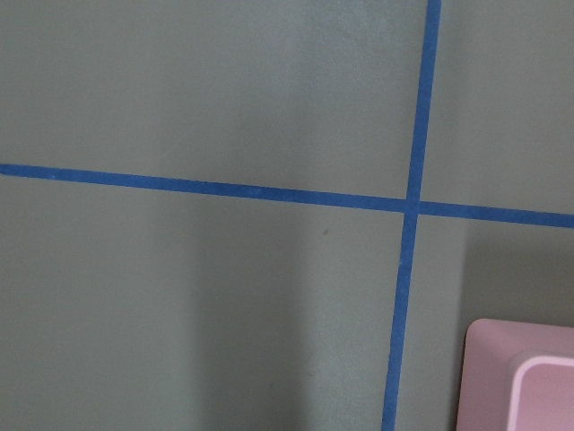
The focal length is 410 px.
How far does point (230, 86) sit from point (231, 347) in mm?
206

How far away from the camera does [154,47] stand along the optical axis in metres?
0.33

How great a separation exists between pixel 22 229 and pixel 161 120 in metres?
0.15

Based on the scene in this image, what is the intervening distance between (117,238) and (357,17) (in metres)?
0.26

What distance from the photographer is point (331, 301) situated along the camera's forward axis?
1.058ft

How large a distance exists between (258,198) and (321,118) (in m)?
0.08

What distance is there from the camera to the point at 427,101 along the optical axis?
0.31 m

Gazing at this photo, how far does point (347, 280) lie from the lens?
12.62 inches

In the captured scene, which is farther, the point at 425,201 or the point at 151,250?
the point at 151,250

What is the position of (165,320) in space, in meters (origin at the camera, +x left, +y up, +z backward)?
(0.099, -0.086, -0.337)

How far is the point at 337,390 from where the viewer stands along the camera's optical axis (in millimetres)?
325

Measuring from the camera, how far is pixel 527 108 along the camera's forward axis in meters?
0.30

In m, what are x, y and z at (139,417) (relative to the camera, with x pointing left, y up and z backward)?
(0.123, -0.168, -0.343)

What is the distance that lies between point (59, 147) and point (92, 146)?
0.094 feet

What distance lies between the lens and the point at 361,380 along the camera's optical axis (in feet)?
1.06

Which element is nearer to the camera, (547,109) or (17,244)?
(547,109)

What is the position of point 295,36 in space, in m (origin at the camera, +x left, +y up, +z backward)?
(-0.006, 0.136, -0.316)

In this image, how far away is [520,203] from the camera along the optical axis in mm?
305

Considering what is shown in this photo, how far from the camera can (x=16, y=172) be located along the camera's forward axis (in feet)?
1.13

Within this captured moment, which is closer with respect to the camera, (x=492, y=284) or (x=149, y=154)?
(x=492, y=284)

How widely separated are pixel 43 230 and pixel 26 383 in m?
0.13
